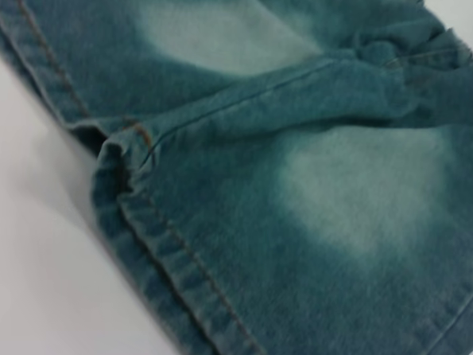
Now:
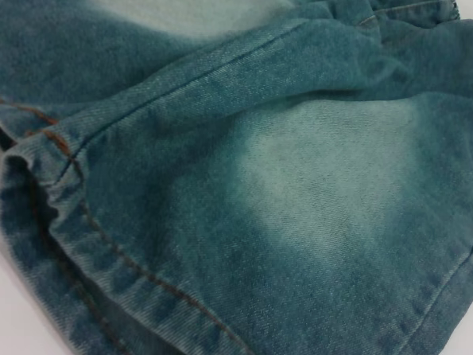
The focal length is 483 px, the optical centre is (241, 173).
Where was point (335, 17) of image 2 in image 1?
[361, 60]
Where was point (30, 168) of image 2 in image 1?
[123, 154]
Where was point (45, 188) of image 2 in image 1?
[130, 171]
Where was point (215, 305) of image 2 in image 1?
[265, 285]
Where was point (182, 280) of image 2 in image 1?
[236, 263]
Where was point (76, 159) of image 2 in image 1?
[154, 151]
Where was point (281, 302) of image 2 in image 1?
[322, 289]
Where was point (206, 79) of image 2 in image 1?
[254, 99]
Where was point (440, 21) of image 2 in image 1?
[458, 66]
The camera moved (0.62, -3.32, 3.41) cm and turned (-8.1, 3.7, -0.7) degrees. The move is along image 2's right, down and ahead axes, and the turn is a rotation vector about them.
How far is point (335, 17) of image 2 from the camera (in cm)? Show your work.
In image 1: (361, 60)
Lens distortion: small
With the camera's turn undone = (361, 60) rotated by (8.1, -3.7, 0.7) degrees = (335, -11)
Shift in y = -11 − 17 = -28 px
Pixels from centre = -11 − 173 = -184 px
Depth = (focal length × move down − pixels from centre × move ahead) / shift = (483 × (-3.32) − (-184) × 3.41) / (-28) = (-1603.56 − (-627.44)) / (-28) = -976.12 / (-28) = 34.9 cm
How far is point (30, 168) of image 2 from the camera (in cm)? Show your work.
In image 1: (123, 154)
Lens distortion: small
With the camera's turn undone = (123, 154) rotated by (8.1, -3.7, 0.7) degrees = (88, 82)
Shift in y = 82 − 168 = -86 px
Pixels from centre = 82 − 173 = -91 px
Depth = (focal length × move down − pixels from centre × move ahead) / shift = (483 × (-3.32) − (-91) × 3.41) / (-86) = (-1603.56 − (-310.31)) / (-86) = -1293.25 / (-86) = 15.0 cm
